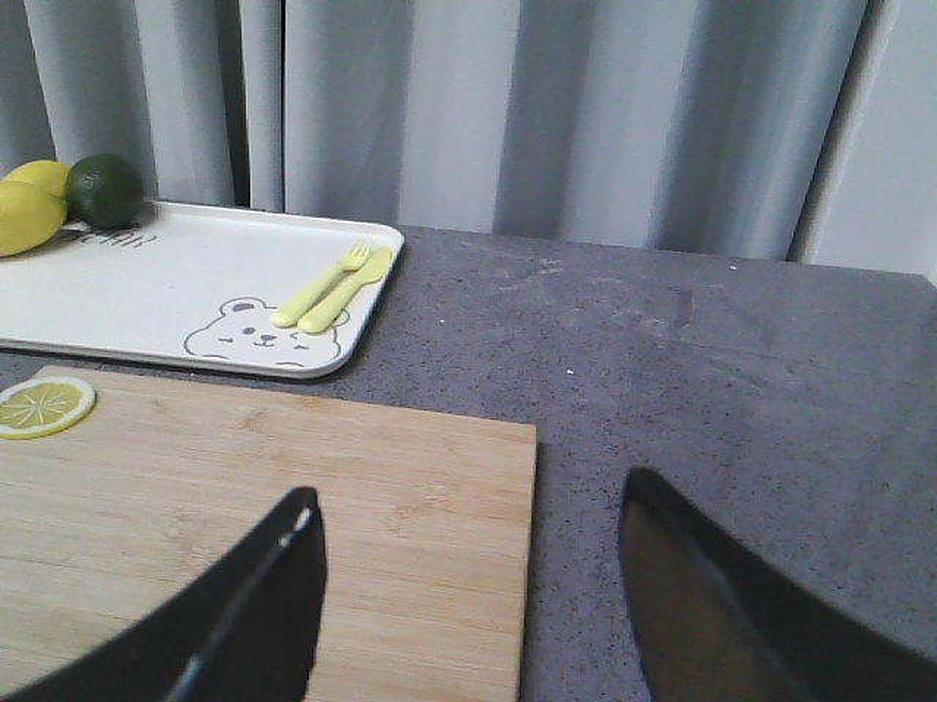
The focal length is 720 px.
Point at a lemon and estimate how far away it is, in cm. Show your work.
Location: (31, 212)
Edge pixels: (33, 185), (33, 246)
Span in pixels = 246 - 185 = 61 px
Actual span ≈ 5.4 cm
Distance from the camera = focal length · actual span / span in pixels = 720 · 5.4 / 61 = 63.7 cm
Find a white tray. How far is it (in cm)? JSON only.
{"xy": [183, 288], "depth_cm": 60.6}
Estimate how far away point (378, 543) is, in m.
0.366
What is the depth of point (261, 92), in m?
0.714
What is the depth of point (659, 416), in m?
0.499
